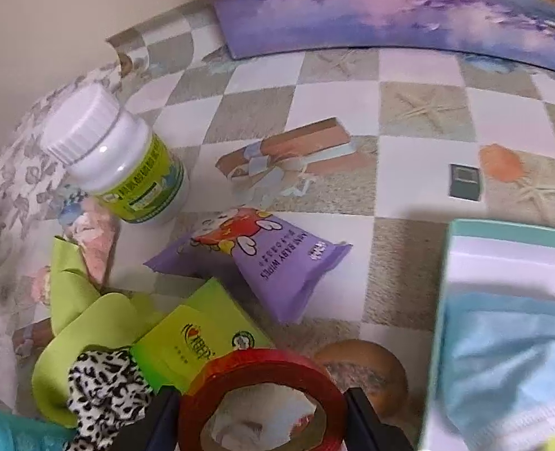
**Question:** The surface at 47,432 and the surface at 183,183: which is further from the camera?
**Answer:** The surface at 183,183

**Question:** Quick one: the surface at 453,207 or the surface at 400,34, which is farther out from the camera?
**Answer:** The surface at 400,34

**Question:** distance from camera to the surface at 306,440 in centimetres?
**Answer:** 10.2 cm

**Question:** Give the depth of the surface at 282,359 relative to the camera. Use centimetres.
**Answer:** 9.7 cm

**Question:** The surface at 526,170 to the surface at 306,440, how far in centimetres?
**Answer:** 20.1 cm

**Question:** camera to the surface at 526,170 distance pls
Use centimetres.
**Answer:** 17.7 cm

